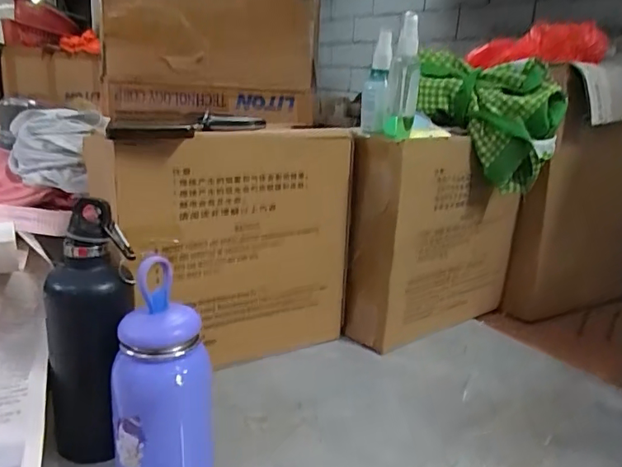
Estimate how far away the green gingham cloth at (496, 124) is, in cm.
68.8
